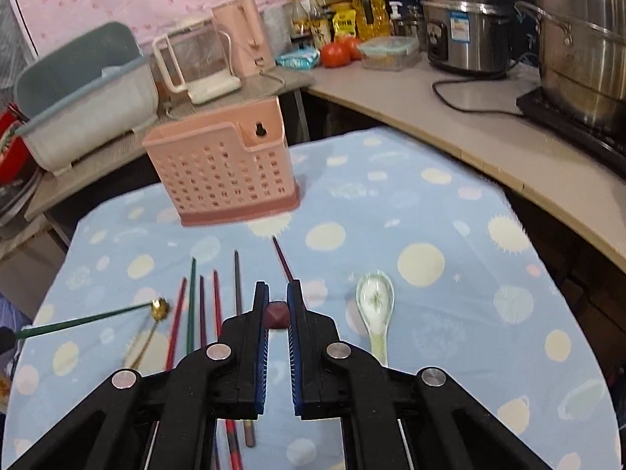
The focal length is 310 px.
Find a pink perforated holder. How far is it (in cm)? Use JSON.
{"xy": [223, 166], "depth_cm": 38.8}
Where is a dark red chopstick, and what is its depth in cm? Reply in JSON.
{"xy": [236, 465], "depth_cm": 18.7}
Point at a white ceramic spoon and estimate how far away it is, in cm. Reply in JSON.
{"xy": [374, 289], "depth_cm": 29.9}
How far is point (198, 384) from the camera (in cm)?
6.2
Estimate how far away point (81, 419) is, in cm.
4.4
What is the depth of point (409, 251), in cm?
32.2
